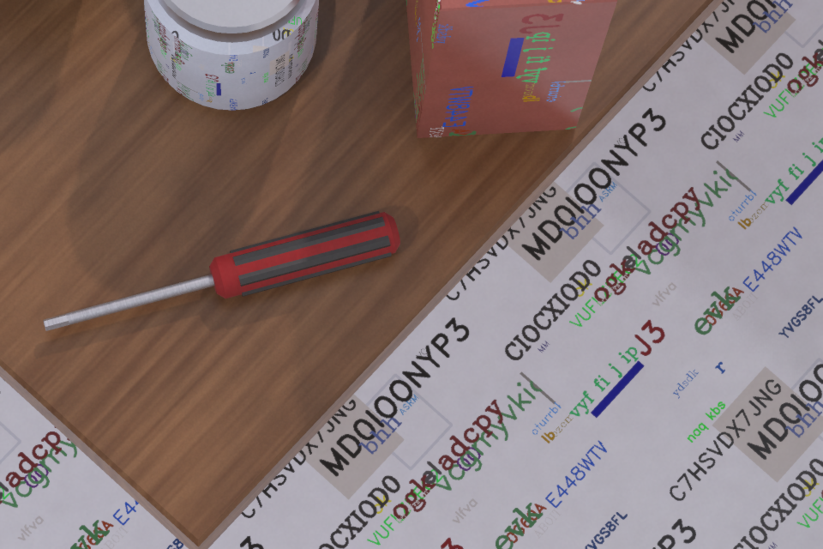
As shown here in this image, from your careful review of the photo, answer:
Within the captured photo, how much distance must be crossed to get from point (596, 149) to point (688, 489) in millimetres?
246

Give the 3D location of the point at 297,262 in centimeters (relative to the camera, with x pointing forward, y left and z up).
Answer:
(138.1, 4.8, 0.5)

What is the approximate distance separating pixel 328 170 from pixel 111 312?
0.368 ft

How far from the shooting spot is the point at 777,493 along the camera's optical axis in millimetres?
2241

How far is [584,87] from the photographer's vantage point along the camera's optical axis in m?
1.367

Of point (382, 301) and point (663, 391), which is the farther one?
point (663, 391)

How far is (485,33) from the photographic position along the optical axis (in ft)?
4.236

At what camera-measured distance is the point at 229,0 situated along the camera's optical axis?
132.5 centimetres

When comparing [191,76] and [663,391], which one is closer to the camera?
[191,76]

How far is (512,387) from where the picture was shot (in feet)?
7.383

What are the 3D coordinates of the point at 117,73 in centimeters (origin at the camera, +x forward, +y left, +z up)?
(141.8, 12.6, 8.6)

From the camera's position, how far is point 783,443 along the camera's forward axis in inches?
88.59

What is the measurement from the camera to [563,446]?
7.354ft

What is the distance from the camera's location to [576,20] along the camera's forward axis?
4.212ft

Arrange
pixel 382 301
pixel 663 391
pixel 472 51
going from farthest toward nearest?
pixel 663 391 > pixel 382 301 > pixel 472 51

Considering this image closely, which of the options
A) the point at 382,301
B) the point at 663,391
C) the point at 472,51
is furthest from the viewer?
the point at 663,391

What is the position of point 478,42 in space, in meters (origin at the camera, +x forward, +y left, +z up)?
(1.301, -0.026, 0.091)

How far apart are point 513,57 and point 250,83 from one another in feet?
0.400

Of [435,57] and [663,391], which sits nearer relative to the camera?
[435,57]

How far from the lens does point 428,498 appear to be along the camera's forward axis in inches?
87.69

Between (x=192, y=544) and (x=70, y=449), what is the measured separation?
86.0 cm

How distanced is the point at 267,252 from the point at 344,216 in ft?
0.142

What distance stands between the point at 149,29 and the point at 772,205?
98.4 cm
